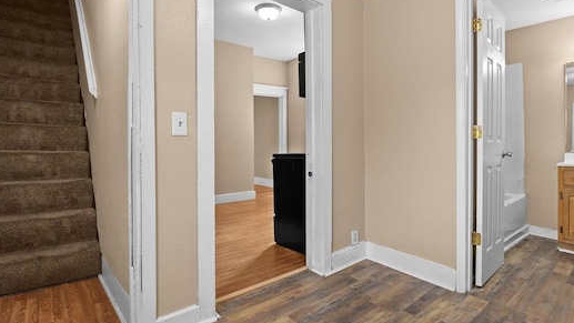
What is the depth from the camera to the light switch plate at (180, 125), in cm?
171.2
